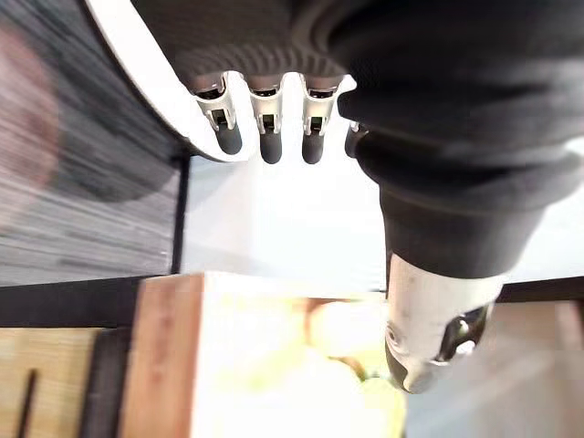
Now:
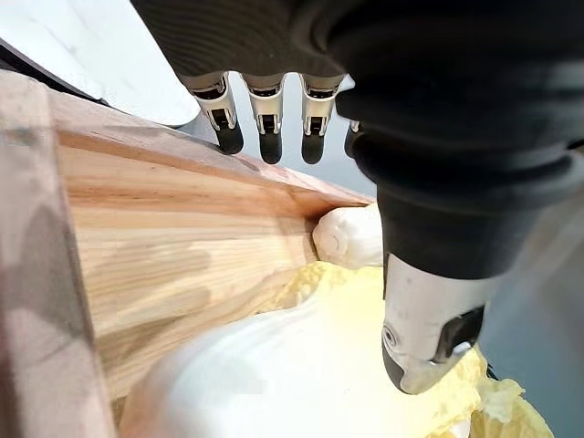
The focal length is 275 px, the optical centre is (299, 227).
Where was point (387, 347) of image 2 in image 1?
on the gripper
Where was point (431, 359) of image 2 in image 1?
on the gripper
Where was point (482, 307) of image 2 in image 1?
on the gripper
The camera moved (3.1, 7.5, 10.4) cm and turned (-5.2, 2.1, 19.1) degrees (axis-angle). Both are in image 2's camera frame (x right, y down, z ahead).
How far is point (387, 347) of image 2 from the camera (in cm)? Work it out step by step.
In image 1: it moves with the camera, so can't triangulate
Depth ≈ 10.1 cm
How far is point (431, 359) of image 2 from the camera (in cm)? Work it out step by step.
In image 1: it moves with the camera, so can't triangulate
Depth ≈ 9.0 cm
